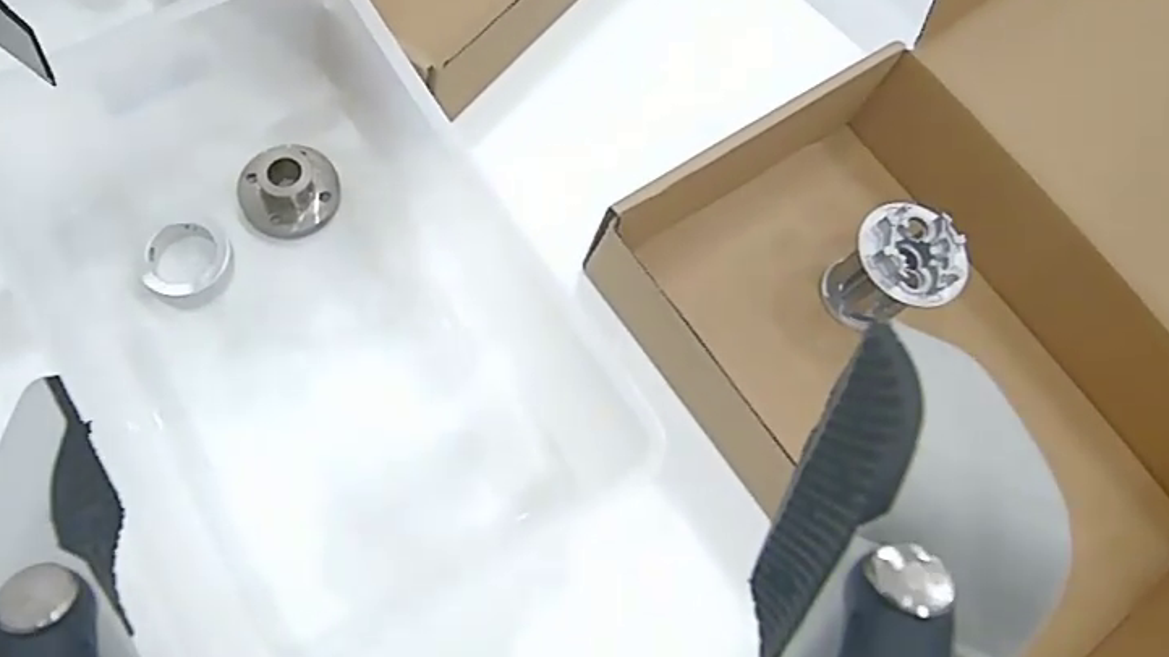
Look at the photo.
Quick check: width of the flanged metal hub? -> 5.5cm
